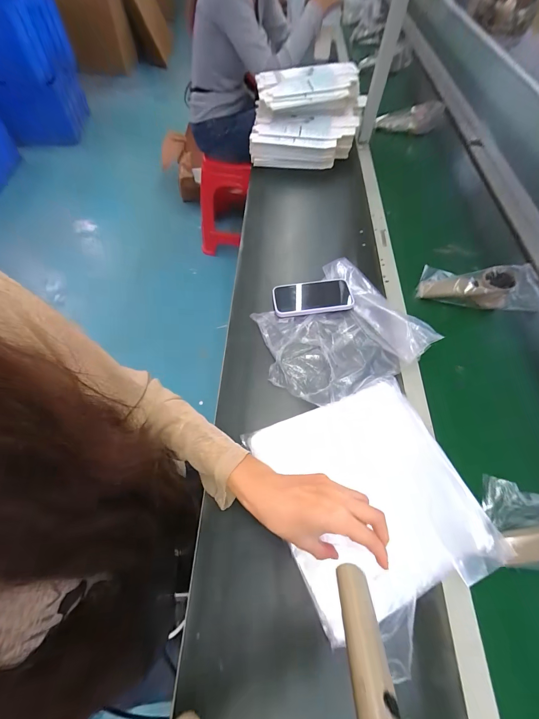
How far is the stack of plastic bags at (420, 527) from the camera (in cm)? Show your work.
Endpoints: (314, 409), (408, 608)
Physical size ≈ 29.4 cm
Size in pixels = sqrt((408 - 314)^2 + (608 - 409)^2) = 220 px
Focal length ≈ 300 px
Depth = focal length * physical size / size in pixels = 300 * 29.4 / 220 = 40.1 cm
